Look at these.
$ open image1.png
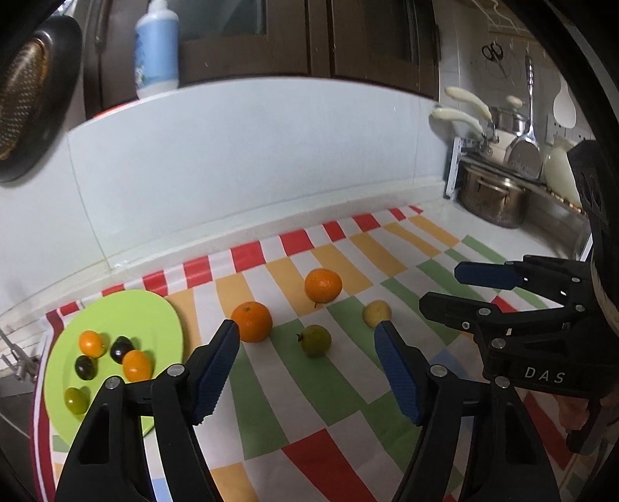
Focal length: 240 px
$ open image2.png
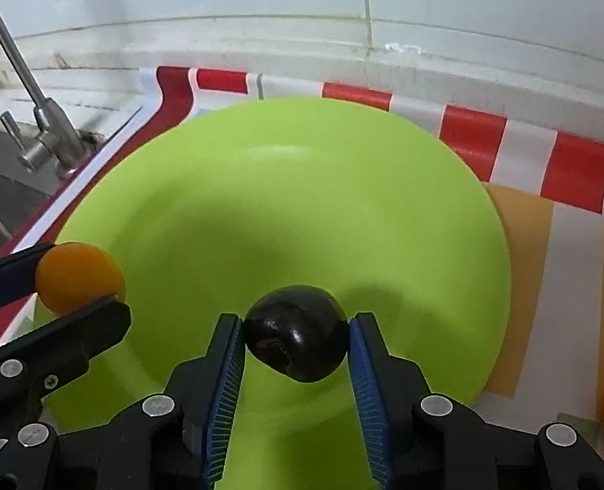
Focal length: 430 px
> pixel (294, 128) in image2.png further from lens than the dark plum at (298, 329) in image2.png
yes
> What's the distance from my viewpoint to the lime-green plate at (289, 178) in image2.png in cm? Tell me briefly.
About 22.0 cm.
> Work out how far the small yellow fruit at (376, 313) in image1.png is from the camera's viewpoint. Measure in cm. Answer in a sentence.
That's 21.9 cm.
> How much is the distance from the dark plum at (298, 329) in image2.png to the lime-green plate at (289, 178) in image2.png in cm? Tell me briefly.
About 12.3 cm, straight-line.
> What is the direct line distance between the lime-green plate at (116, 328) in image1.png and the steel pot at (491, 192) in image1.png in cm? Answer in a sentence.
I get 70.2 cm.
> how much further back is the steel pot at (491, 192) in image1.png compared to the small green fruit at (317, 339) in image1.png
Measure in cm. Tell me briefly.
Close to 19.0 cm.
